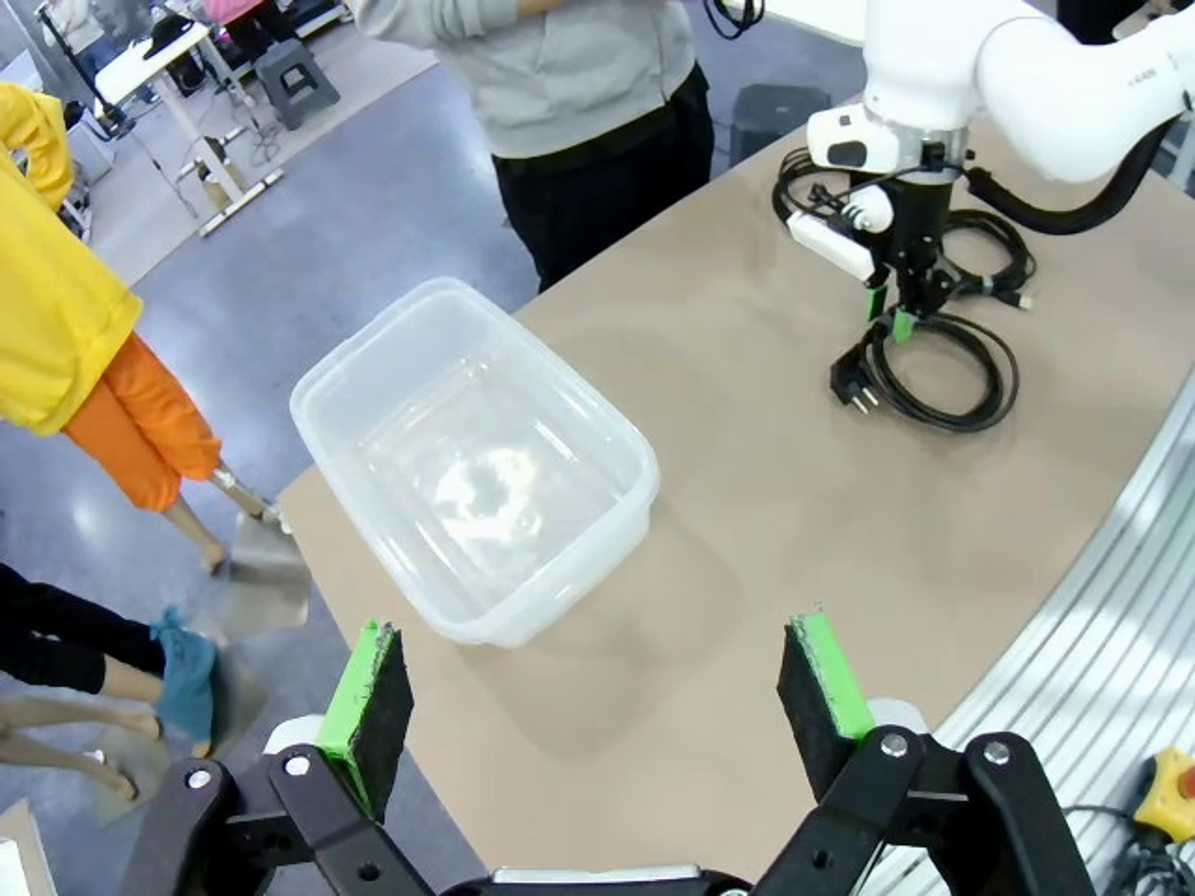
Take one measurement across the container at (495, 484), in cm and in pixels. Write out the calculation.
Real size ≈ 21.4 cm
Opposite edges: (369, 546), (579, 375)
Size in pixels = √((579 - 369)² + (546 - 375)²) = 271 px
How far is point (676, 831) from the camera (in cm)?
46.0
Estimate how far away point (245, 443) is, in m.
2.057
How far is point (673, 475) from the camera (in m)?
0.613
